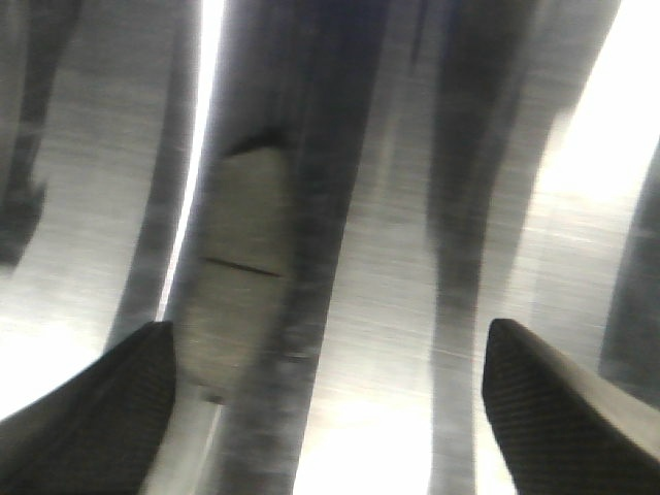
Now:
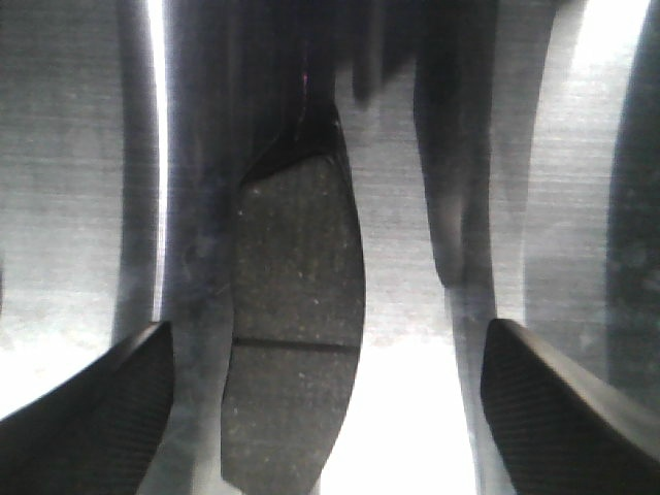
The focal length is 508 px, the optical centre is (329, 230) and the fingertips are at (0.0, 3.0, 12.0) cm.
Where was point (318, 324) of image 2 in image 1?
[261, 256]
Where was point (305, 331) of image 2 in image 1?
[252, 259]
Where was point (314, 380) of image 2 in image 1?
[253, 294]
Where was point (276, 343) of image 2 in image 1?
[232, 265]
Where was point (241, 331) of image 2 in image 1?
[209, 252]
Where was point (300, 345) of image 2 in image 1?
[247, 269]
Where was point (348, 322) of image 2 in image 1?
[280, 258]
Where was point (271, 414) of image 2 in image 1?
[221, 315]
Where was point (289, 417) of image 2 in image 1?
[234, 318]
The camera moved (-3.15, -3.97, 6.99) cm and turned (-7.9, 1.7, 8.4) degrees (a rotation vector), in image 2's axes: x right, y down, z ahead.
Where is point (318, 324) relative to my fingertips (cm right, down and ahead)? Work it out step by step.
In image 1: (261, 256)
Lens distortion: small
With the camera's turn undone = (261, 256) rotated by (7.9, -1.7, -8.4) degrees = (245, 197)
Shift in y = 197 - 324 = -127 px
Pixels from centre = 197 - 230 = -33 px
Depth = (focal length · move down - pixels from centre · move ahead) / shift = (508 · (-3.97) - (-33) · 6.99) / (-127) = (-2016.76 - (-230.67)) / (-127) = -1786.09 / (-127) = 14.1 cm
Right of the camera = (x - centre x) · depth / focal length = (318 - 329) · 14.1 / 508 = -0.3 cm
Down from the camera = (y - centre y) · depth / focal length = (324 - 230) · 14.1 / 508 = 2.6 cm
From the fingertips = (right, down, depth) - fingertips = (-0.3, 2.6, 14.1) - (0.0, 3.0, 12.0) = (-0.3, -0.4, 2.1) cm
Would closing now pinch that exact spot? no
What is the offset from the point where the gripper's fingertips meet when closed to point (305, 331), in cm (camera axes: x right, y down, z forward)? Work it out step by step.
In image 1: (252, 259)
Lens distortion: small
With the camera's turn undone = (252, 259) rotated by (7.9, -1.7, -8.4) degrees = (236, 201)
Shift in y = 201 - 331 = -130 px
Pixels from centre = 201 - 230 = -29 px
Depth = (focal length · move down - pixels from centre · move ahead) / shift = (508 · (-3.97) - (-29) · 6.99) / (-130) = (-2016.76 - (-202.71)) / (-130) = -1814.05 / (-130) = 14.0 cm
Right of the camera = (x - centre x) · depth / focal length = (305 - 329) · 14.0 / 508 = -0.7 cm
Down from the camera = (y - centre y) · depth / focal length = (331 - 230) · 14.0 / 508 = 2.8 cm
From the fingertips = (right, down, depth) - fingertips = (-0.7, 2.8, 14.0) - (0.0, 3.0, 12.0) = (-0.7, -0.2, 2.0) cm
Would closing now pinch that exact spot? no
